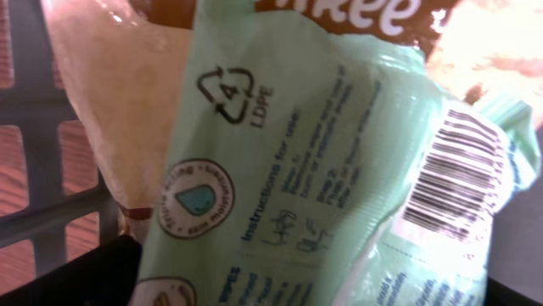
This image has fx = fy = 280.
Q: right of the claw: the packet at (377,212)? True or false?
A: true
